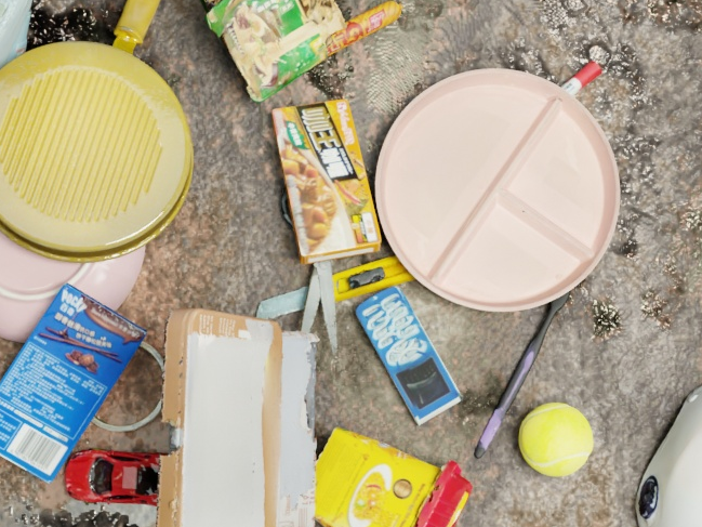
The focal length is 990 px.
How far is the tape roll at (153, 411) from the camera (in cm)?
90.9
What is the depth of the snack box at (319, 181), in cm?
92.6
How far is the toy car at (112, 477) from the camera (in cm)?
88.8
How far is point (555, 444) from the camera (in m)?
0.86
